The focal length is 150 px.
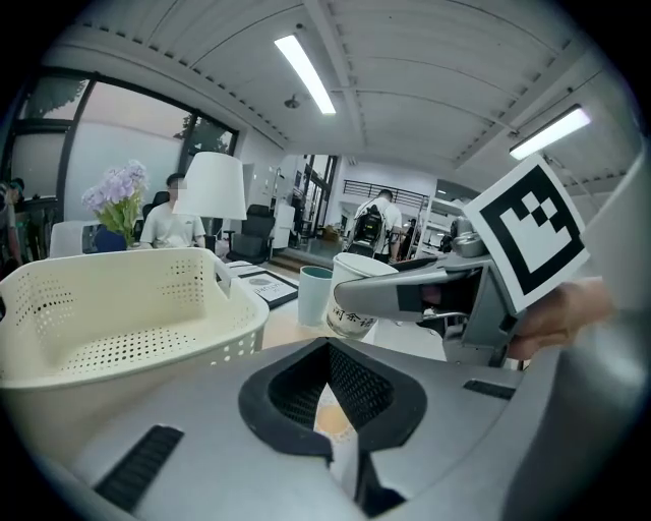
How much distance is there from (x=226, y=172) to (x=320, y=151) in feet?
11.482

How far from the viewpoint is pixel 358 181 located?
5083 mm

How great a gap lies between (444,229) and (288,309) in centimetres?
278.0

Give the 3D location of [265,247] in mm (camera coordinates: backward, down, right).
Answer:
(-2085, -233, -830)

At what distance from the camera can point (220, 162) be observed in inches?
11.92

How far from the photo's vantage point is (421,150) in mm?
2295

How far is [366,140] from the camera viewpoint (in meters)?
2.532

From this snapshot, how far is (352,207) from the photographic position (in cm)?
528.0

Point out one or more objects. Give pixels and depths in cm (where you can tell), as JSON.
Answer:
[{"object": "basket", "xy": [122, 304]}, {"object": "held cup", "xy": [349, 271], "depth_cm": 14.1}, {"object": "teal cup", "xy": [313, 294], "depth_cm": 30.6}]

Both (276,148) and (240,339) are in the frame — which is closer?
(240,339)

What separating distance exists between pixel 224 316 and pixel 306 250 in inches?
151.12

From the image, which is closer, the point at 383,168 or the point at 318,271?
the point at 318,271

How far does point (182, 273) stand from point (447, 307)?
36.7 centimetres

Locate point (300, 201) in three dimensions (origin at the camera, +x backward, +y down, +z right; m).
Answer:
(-3.691, -1.572, -0.611)

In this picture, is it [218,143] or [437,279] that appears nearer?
[437,279]

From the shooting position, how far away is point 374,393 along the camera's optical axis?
0.061 m

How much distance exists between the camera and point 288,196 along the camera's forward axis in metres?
3.301

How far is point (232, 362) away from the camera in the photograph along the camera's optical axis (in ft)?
0.216
